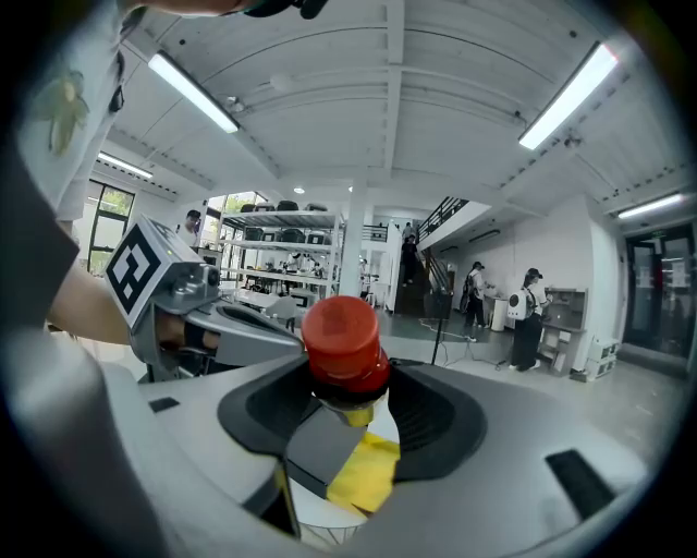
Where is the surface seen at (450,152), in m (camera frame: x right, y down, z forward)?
(1.360, -1.672, 1.723)

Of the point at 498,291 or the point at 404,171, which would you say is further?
the point at 498,291

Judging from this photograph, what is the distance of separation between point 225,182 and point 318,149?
2.524 meters

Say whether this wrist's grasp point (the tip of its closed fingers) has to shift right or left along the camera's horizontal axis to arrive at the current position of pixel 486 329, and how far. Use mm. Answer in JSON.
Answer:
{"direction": "right", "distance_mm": 3072}

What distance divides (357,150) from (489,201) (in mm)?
2354

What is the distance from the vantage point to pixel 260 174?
8.979 ft

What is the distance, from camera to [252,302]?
2.021 metres

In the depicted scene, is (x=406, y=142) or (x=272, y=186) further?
(x=272, y=186)

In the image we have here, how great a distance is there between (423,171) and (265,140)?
8.100 ft

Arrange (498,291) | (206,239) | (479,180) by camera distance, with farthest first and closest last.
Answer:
1. (206,239)
2. (498,291)
3. (479,180)

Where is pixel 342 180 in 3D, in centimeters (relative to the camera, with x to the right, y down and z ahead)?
(-13.2, -158.6, 253.8)

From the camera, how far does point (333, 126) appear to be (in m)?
1.637

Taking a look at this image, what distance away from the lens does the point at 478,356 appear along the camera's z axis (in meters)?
2.187

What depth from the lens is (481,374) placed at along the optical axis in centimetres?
174.8

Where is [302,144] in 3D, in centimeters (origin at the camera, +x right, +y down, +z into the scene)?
(-69.8, -189.3, 197.0)

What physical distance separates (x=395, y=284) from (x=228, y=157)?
180.32 inches

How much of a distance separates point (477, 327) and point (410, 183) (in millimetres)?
3487

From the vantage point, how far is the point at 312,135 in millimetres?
1793

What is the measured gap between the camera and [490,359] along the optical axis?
212.9cm

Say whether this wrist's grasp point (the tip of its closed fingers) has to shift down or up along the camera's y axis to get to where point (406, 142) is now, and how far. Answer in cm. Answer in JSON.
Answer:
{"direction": "up", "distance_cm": 179.8}

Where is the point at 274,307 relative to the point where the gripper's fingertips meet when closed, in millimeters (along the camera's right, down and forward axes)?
(-877, 335, 1704)

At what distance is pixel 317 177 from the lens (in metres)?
2.543

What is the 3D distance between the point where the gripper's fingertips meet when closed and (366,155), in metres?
2.741

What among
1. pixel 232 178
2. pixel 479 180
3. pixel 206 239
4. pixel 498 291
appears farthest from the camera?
pixel 206 239

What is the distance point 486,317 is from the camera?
3432 millimetres

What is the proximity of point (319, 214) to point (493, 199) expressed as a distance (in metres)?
2.931

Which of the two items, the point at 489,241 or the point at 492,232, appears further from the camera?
the point at 489,241
